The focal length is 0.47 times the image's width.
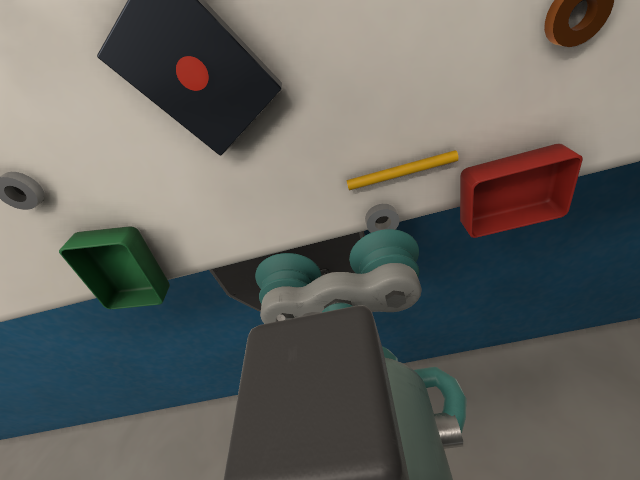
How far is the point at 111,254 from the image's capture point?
404mm

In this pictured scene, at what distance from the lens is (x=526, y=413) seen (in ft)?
5.513

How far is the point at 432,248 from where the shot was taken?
143.3 cm

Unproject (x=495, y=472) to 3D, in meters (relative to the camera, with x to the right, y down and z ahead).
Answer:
(0.857, 1.135, 1.539)

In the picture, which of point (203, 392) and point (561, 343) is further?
point (203, 392)

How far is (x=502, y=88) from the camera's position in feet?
0.993

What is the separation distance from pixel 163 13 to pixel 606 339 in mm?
2516

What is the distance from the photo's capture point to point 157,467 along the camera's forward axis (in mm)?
2003

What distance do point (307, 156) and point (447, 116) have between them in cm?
14.7

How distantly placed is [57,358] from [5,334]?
285 millimetres

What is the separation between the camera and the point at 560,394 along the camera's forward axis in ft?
5.582

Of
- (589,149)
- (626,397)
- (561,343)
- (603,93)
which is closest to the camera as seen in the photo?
(603,93)

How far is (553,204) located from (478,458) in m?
1.756

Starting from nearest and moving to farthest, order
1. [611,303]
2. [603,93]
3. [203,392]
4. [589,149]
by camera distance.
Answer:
[603,93], [589,149], [611,303], [203,392]

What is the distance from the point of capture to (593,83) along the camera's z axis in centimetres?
30.4

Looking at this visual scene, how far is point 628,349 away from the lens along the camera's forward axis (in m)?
1.770

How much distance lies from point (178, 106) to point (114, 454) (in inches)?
108.57

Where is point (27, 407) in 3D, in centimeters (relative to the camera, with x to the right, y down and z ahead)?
(-202.7, 116.1, 218.3)

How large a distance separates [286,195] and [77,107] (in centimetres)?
21.3

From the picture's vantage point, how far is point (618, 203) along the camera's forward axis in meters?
1.325

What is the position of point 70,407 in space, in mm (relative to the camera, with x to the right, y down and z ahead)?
(-1754, 1178, 2215)

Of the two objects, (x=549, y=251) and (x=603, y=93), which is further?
(x=549, y=251)

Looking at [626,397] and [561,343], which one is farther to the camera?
[561,343]
